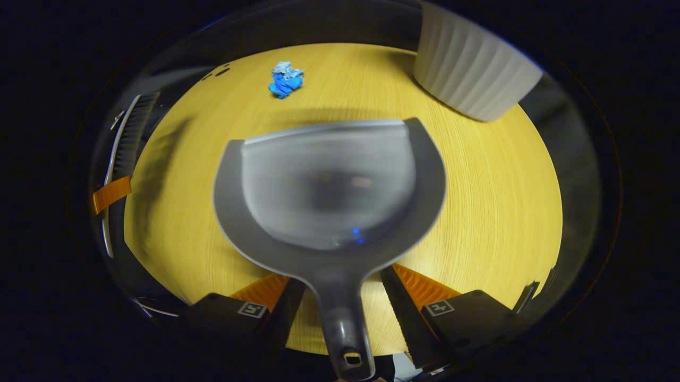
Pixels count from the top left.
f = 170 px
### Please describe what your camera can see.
I'm looking at a rounded, light wooden surface through a wide-angle lens, with a grey dustpan in front of me near my gripper's orange-and-black fingers. A crumpled blue and pale piece of material lies on the surface, and a ribbed white container stands at the upper right. At the left edge there's a dark bristled object with an orange band near it.

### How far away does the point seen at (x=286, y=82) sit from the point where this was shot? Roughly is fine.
~191 millimetres

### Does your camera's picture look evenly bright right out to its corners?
No, the corners are almost completely black, while the middle is well lit.

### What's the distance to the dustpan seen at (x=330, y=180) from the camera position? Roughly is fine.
~157 millimetres

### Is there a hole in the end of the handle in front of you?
Yes, there's a small hole near the end of the handle.

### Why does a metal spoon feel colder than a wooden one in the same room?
Metal conducts heat away from your hand faster than wood does, so it feels colder even at the same temperature.

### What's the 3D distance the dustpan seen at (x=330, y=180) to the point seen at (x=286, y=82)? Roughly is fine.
~192 millimetres

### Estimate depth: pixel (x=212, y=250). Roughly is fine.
~141 millimetres

